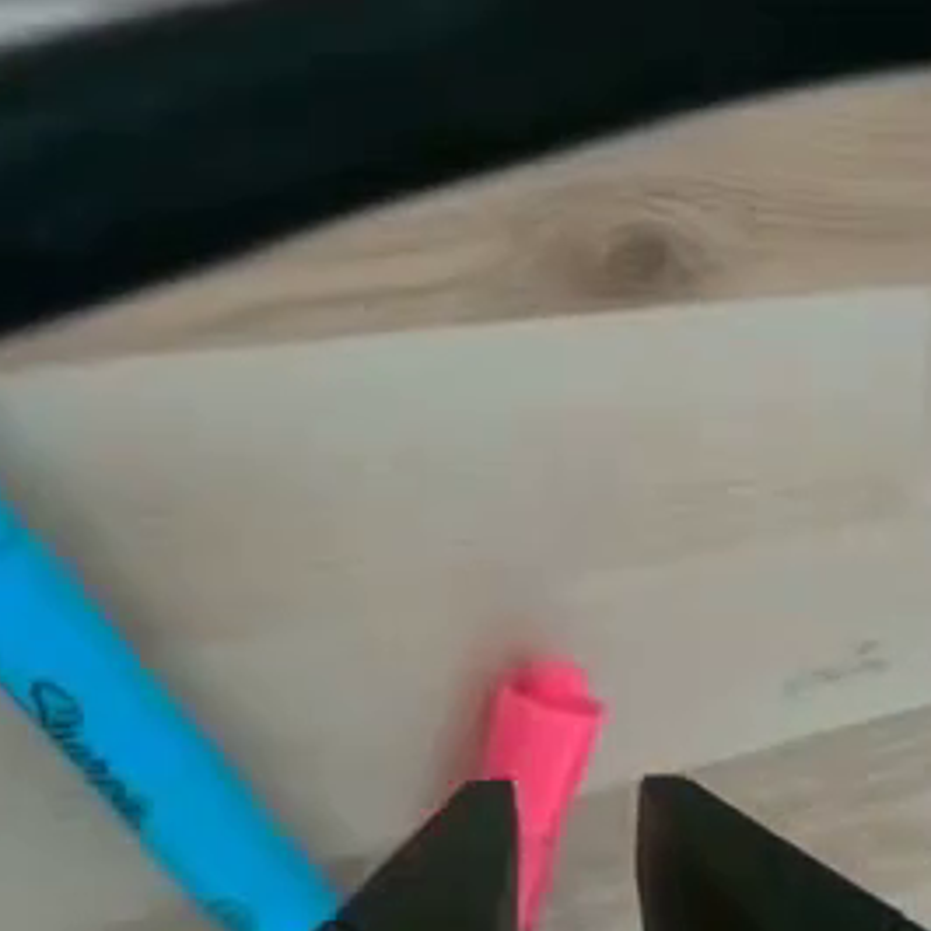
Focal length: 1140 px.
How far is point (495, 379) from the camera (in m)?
0.182
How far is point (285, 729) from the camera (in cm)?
18.7
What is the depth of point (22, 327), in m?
0.153
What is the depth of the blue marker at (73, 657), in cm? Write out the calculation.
True span ≈ 1.6 cm
Endpoints: (22, 705), (110, 624)
Span in pixels = √((110 − 22)² + (705 − 624)²) = 120 px
Depth = focal length × true span / span in pixels = 1140 × 1.6 / 120 = 15.2 cm
